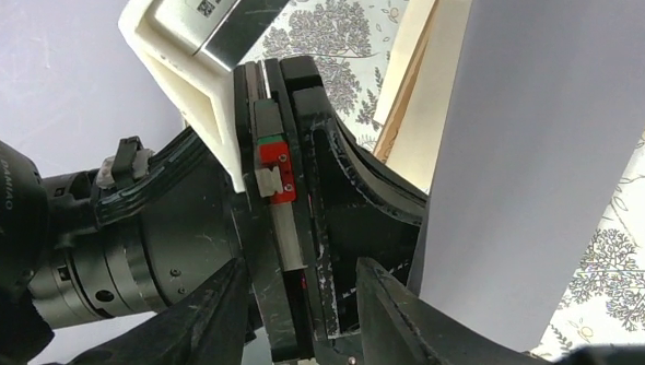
(1) Tell me how far into the scene the spot at 492,208 sits, measured from the camera.
1. 17.8 centimetres 2. 38.1 centimetres
Solution: 1.
(2) Out of the spot at 44,209 and the spot at 13,3, which one is the farther away?
1. the spot at 13,3 2. the spot at 44,209
Solution: 1.
(3) how far the spot at 44,209 from the spot at 13,3
1. 120.2 centimetres 2. 57.5 centimetres
Solution: 2.
(4) How far does the camera sit from the spot at 598,48?
1. 15.0 centimetres 2. 23.5 centimetres
Solution: 1.
(5) How far is the spot at 42,95 beyond the spot at 261,209 as seen from the camera?
1. 170.8 centimetres 2. 25.8 centimetres 3. 91.0 centimetres 4. 48.5 centimetres
Solution: 4.
